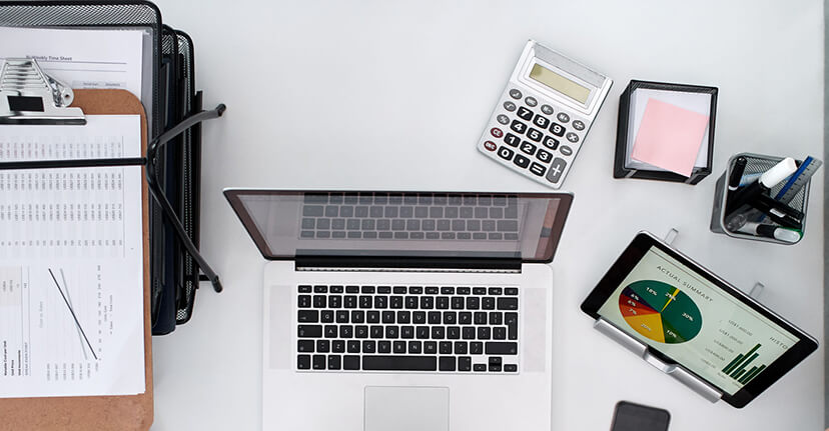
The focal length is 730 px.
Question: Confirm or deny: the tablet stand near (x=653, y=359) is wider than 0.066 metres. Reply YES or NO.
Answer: YES

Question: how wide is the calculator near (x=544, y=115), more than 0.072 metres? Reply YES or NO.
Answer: YES

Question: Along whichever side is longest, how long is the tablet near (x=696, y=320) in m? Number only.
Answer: 0.233

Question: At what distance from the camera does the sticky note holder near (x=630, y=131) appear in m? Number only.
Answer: 0.834

